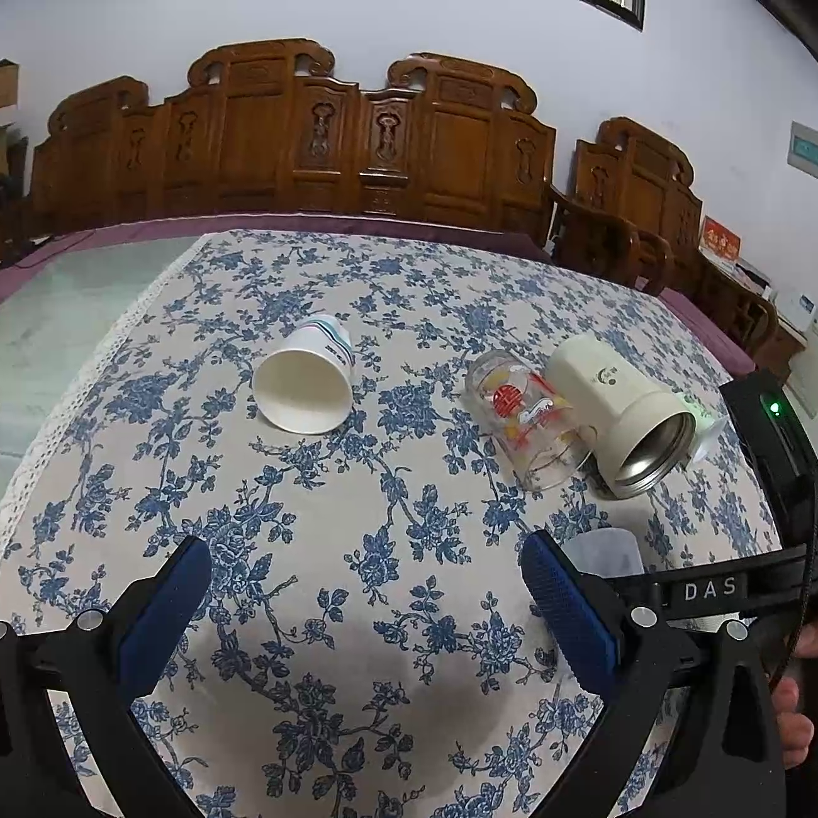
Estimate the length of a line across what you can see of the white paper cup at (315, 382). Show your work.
Actual size ≈ 6.8 cm
Endpoints: (278, 345), (347, 414)
Size in the image = √((347 - 278)² + (414 - 345)²) = 98 px
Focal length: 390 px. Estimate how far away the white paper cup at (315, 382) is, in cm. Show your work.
Distance = focal length × actual size / size in the image = 390 × 6.8 / 98 = 27.1 cm
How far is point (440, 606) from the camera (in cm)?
20.2
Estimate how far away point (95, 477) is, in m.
0.23
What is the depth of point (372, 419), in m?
0.30
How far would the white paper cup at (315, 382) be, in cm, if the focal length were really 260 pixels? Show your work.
Distance = focal length × actual size / size in the image = 260 × 6.8 / 98 = 18.0 cm
